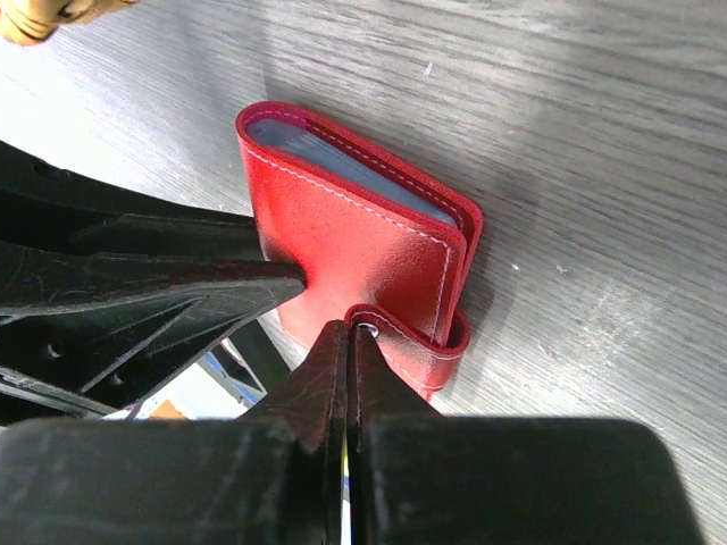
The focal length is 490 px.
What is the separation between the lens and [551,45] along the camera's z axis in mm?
85

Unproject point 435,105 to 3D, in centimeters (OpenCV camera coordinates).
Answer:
(1.6, -3.7, 10.9)

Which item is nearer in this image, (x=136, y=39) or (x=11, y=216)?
(x=11, y=216)

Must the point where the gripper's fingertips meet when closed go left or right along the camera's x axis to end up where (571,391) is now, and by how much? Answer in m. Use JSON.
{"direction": "right", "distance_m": 0.062}

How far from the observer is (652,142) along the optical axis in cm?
8.3

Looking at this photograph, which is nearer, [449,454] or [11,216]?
[449,454]

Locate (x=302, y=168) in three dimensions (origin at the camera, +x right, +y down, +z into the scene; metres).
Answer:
(-0.016, -0.027, 0.129)

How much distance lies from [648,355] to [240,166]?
0.149 metres

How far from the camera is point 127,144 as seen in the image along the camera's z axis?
263 mm

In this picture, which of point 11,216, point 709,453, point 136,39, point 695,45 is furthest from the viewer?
point 136,39

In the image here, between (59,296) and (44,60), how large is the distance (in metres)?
0.220

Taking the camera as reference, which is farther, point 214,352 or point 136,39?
point 214,352

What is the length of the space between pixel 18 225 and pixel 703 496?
19.9 cm

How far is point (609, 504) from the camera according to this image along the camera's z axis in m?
0.031

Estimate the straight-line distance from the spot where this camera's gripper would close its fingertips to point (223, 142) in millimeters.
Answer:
92

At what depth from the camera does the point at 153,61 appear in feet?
0.611

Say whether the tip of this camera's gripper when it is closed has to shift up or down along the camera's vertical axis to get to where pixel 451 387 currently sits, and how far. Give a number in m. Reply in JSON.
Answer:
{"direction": "down", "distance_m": 0.025}

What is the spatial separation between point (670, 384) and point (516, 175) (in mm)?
59

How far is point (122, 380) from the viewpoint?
17.3cm

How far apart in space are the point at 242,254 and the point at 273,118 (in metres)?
0.054

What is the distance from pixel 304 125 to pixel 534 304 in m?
0.079

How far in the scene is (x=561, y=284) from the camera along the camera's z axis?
0.378 feet

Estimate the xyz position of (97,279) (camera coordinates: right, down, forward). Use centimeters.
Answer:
(-7.3, 0.2, 13.4)

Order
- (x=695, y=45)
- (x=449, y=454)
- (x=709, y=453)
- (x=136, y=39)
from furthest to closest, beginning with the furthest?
1. (x=136, y=39)
2. (x=709, y=453)
3. (x=695, y=45)
4. (x=449, y=454)

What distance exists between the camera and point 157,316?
0.161 m

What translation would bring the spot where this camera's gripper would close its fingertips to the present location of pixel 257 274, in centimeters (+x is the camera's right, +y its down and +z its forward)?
(-3.1, -1.7, 1.5)

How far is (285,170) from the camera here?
13.1 centimetres
